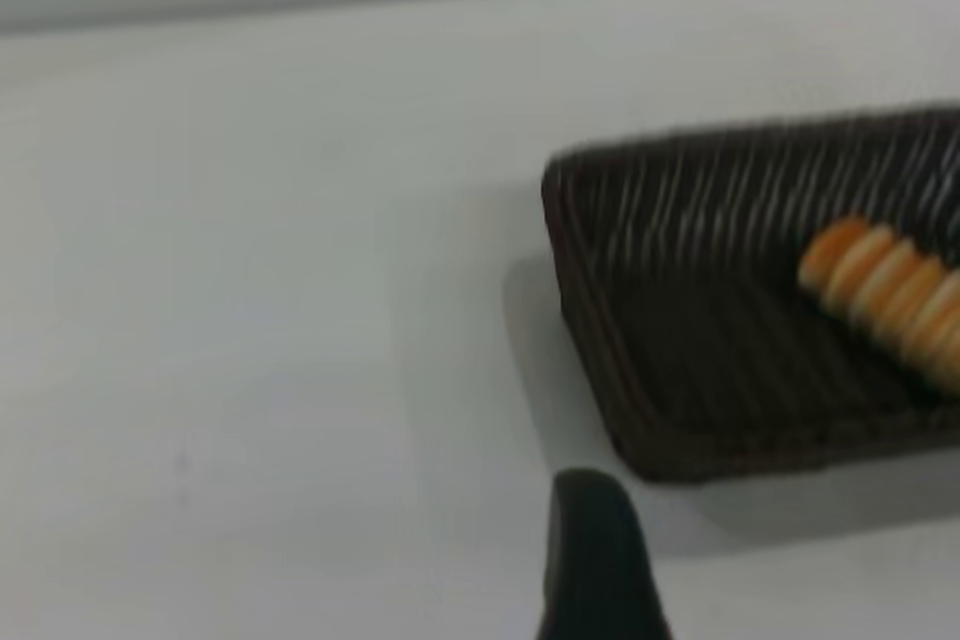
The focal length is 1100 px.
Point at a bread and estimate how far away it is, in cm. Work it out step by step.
Position in the image: (888, 293)
Endpoints: (870, 340), (929, 254)
Size in pixels = √((929 − 870)² + (340 − 254)²) = 104 px
Real size ≈ 5.7 cm
Depth = focal length × real size / size in pixels = 1100 × 5.7 / 104 = 60.3 cm
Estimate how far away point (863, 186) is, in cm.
63.5
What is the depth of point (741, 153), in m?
0.599
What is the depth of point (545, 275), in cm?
66.6
